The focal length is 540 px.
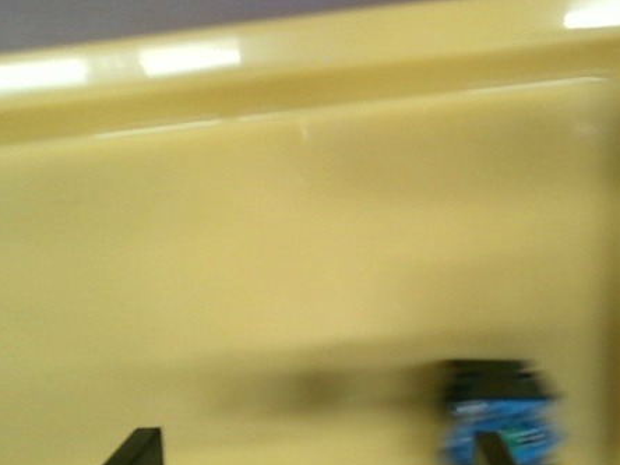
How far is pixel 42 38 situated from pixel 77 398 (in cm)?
13.0

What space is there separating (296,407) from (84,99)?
0.13m

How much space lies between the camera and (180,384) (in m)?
0.21

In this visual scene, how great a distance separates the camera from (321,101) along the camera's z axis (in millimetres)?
176

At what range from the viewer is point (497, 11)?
0.491 ft

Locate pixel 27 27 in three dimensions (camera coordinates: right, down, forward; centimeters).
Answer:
(-9.0, -6.5, 18.2)

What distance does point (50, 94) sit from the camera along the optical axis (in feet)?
0.54

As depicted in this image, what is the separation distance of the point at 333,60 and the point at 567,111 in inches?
3.18

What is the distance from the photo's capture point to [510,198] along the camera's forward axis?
181 millimetres

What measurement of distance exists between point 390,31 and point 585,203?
0.296 ft

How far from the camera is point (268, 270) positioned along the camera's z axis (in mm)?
195

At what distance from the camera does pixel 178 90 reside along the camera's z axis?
0.16 meters

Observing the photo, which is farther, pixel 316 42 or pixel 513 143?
pixel 513 143

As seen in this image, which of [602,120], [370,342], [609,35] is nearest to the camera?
[609,35]

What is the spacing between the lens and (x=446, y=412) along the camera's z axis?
181mm

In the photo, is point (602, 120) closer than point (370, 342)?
Yes

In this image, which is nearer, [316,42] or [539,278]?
[316,42]

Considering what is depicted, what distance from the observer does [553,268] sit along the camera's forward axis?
18.6 cm

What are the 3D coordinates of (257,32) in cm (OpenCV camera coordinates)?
(-1.5, -5.6, 15.6)

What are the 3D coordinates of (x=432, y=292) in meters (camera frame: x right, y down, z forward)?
(0.044, 0.022, 0.192)

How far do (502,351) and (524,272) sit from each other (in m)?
0.03

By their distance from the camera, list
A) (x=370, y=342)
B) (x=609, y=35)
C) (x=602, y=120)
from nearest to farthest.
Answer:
(x=609, y=35), (x=602, y=120), (x=370, y=342)

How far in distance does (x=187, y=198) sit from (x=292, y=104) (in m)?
0.05
